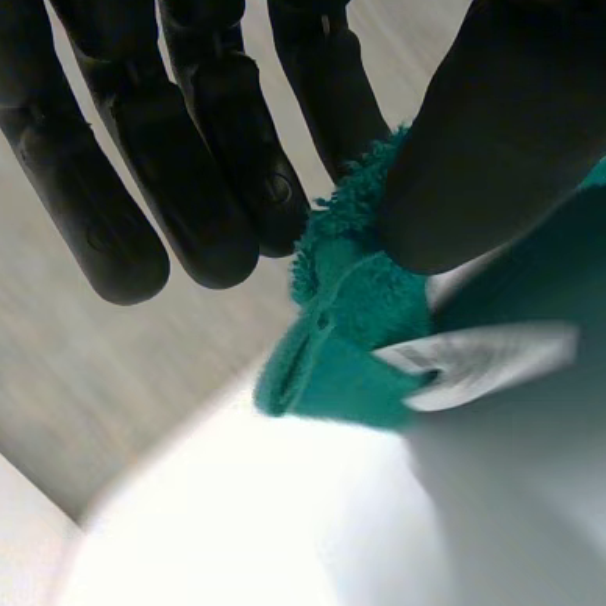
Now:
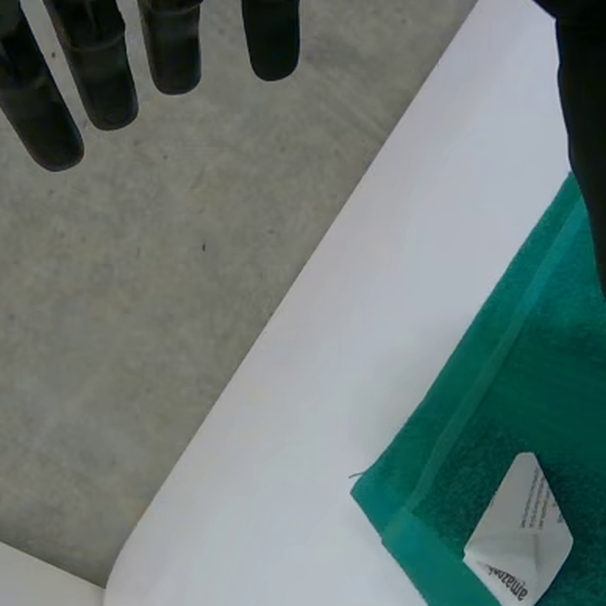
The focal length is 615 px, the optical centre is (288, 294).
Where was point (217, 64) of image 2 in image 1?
[383, 103]
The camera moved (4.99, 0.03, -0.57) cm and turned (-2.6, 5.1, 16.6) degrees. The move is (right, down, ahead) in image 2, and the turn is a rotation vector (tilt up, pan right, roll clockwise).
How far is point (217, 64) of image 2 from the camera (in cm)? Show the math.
Match in image 1: (383, 103)
Lens distortion: small
Corrected for the turn = (383, 103) rotated by (2.6, -5.1, -16.6) degrees = (266, 62)
Shift in x = 266 - 217 = 49 px
Pixels from centre = 266 - 288 = -22 px
Depth = (focal length · move right - pixels from centre · move ahead) / shift = (615 · 4.99 - (-22) · (-0.57)) / 49 = (3068.85 - 12.54) / 49 = 3056.31 / 49 = 62.4 cm
